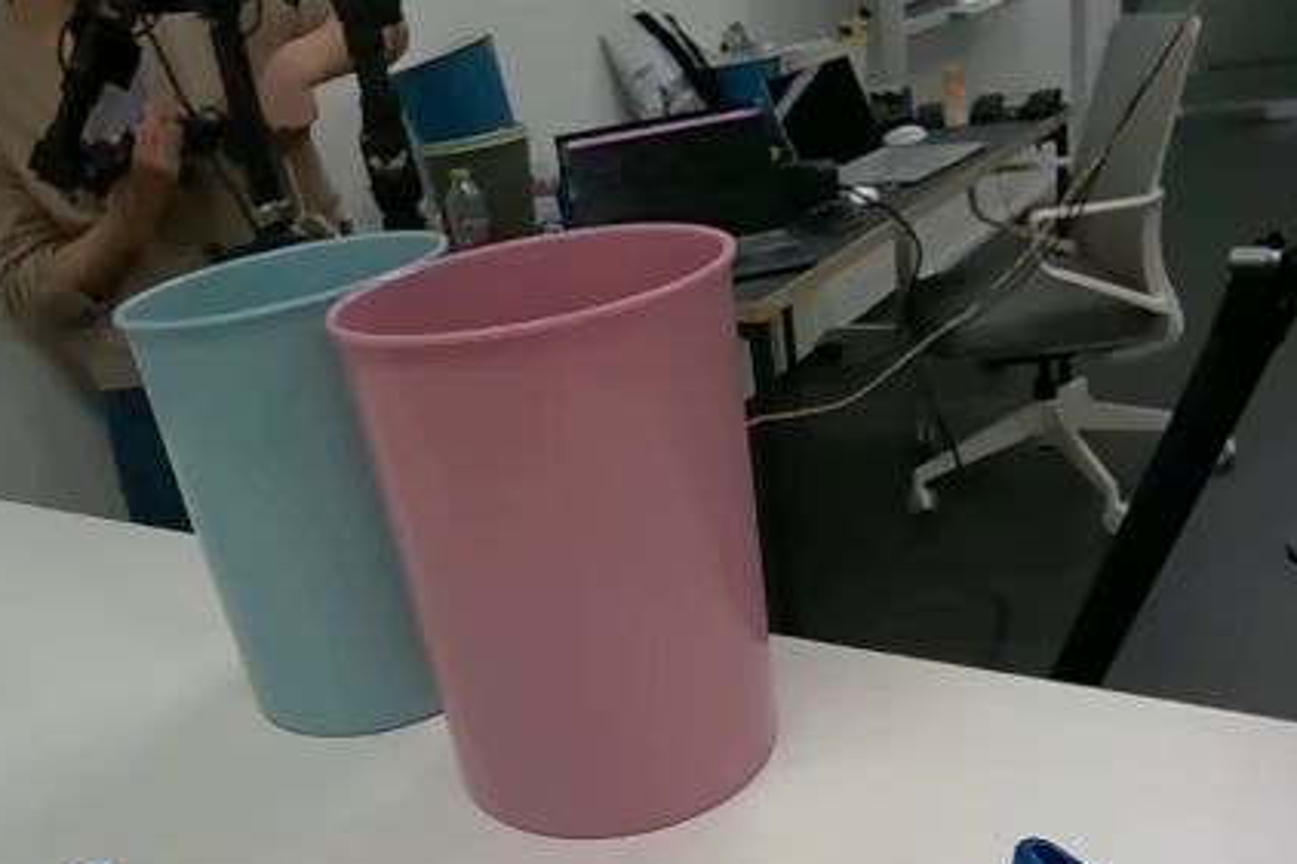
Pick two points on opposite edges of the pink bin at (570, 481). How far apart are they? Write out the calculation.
True size ≈ 26.3 cm
Edge pixels: (525, 241), (599, 833)
Apparent size = sqrt((599 - 525)^2 + (833 - 241)^2) = 597 px
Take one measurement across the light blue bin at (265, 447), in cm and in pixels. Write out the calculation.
True size ≈ 24.4 cm
Edge pixels: (281, 250), (281, 724)
Apparent size = 724 - 250 = 474 px
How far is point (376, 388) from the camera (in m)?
0.440
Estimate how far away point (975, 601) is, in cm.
213.6
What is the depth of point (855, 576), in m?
2.288
